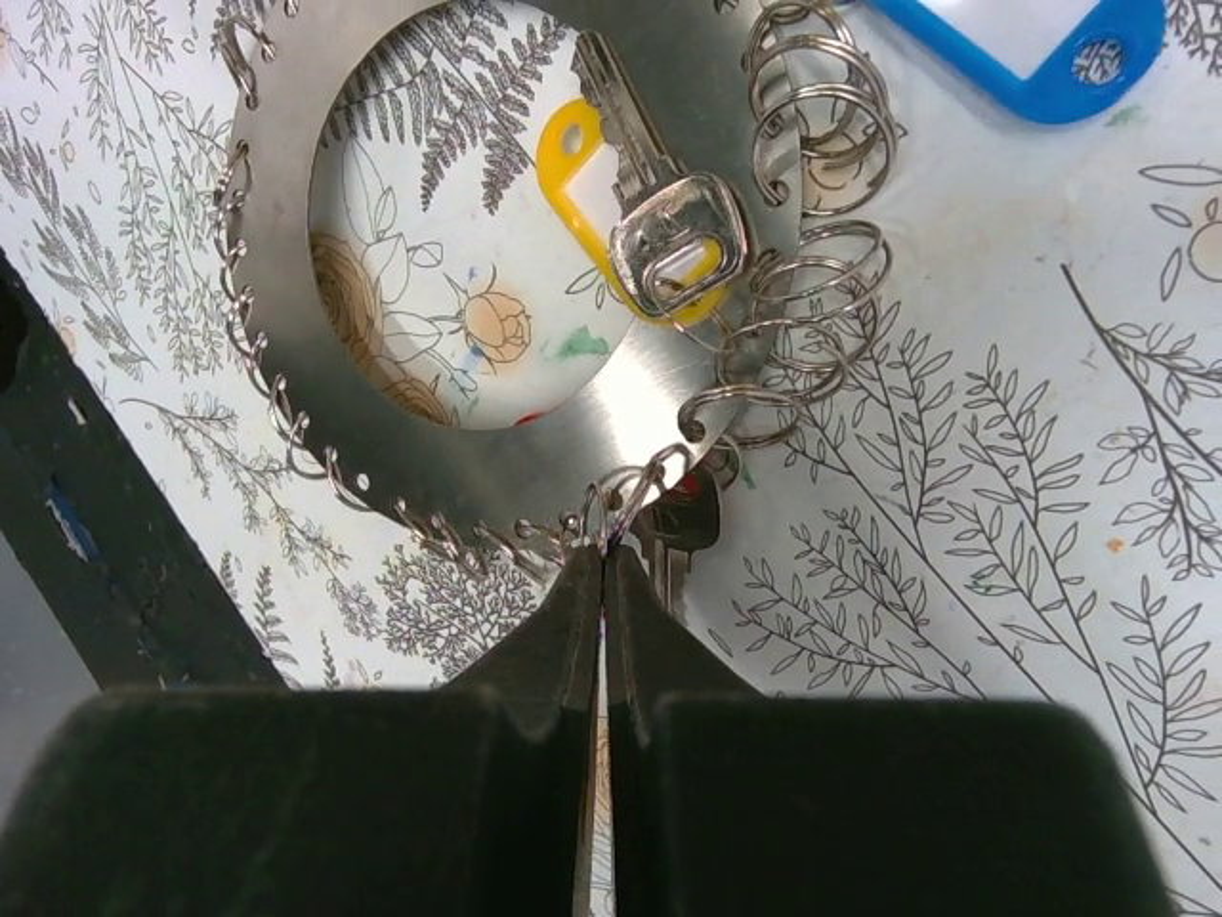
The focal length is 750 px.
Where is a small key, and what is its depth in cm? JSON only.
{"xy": [680, 218], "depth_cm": 13.4}
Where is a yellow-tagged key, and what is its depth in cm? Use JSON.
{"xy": [579, 163], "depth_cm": 14.8}
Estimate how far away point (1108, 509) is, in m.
0.121
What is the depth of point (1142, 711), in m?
0.126
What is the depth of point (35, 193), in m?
0.254
